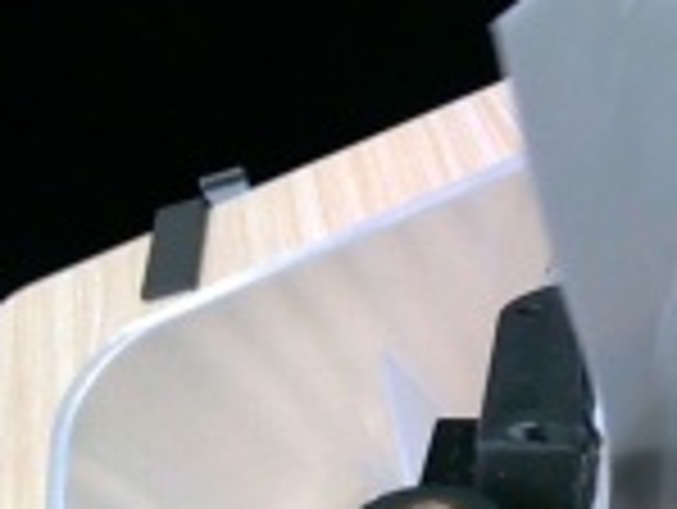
[INFO] sensor-to-pixel (447, 197) distance: 21.5 cm
[INFO] dist pixel (370, 197) to pixel (129, 365): 15.7 cm
[INFO] measured distance pixel (288, 152) to pixel (56, 243): 24.4 cm
[INFO] distance from pixel (447, 197) to pixel (238, 384): 6.7 cm
[INFO] viewer distance to pixel (388, 152): 37.9 cm
[INFO] deeper of pixel (370, 197) and pixel (238, 384): Pixel (370, 197)
[INFO] pixel (129, 365) camera range: 22.7 cm
